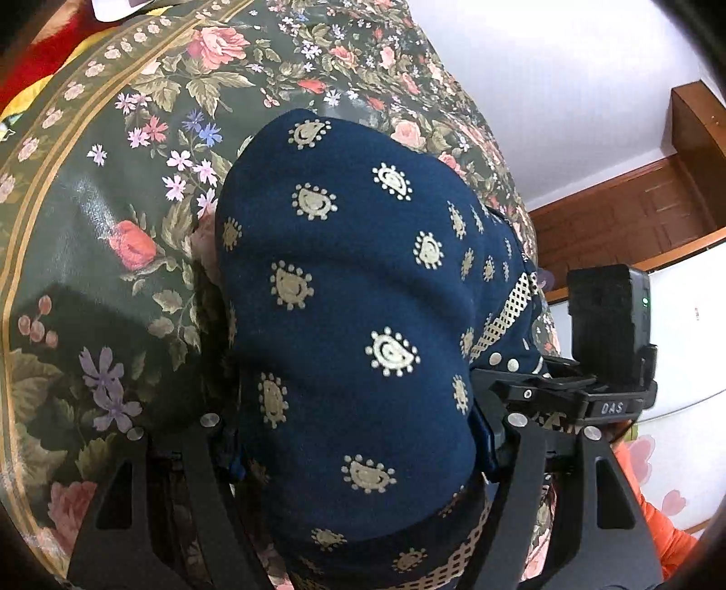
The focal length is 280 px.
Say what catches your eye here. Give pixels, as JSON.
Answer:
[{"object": "orange sleeve", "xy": [654, 522]}]

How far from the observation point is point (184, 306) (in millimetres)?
86

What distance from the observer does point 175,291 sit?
84mm

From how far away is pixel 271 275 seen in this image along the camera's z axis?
67 mm

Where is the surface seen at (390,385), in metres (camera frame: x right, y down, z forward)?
(0.006, 0.021, 0.060)

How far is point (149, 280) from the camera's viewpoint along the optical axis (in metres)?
0.07

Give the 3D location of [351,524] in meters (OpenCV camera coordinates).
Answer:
(-0.003, 0.056, 0.050)

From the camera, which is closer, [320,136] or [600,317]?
[320,136]

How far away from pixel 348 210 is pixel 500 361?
11.6 centimetres

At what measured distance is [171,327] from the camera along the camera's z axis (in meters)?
0.08

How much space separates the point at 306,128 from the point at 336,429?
0.08 m

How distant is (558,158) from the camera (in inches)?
59.15

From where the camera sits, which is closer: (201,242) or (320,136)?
(320,136)

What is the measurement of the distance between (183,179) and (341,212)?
3.37 inches

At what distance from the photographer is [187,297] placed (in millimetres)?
89

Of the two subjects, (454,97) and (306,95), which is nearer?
(306,95)

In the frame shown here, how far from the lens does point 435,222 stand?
0.07m

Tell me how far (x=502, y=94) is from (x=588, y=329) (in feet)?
5.25
